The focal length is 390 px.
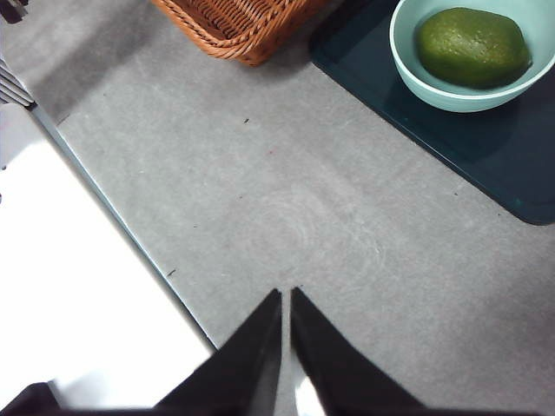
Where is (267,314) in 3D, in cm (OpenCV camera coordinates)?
(-0.2, 2.8, 10.2)

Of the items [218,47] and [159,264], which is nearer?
[218,47]

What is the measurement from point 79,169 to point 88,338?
0.172 m

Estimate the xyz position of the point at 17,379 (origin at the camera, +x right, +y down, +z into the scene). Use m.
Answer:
(-0.235, 0.156, 0.358)

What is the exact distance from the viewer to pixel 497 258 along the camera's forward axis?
0.960 ft

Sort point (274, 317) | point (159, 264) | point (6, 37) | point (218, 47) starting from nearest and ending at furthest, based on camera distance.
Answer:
point (274, 317), point (218, 47), point (159, 264), point (6, 37)

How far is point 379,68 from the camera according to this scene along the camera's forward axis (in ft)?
1.175

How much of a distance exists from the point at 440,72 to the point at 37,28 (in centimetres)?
47.8

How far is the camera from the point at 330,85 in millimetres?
369

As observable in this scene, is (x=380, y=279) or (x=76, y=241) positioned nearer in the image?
(x=380, y=279)

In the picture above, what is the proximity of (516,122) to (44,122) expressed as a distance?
47.2 centimetres

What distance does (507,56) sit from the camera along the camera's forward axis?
283 millimetres

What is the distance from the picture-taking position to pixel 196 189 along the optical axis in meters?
0.371

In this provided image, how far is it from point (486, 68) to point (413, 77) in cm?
5.5

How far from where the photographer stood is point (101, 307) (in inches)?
14.12

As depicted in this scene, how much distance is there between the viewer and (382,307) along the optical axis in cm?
30.2

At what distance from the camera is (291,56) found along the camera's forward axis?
1.275 feet
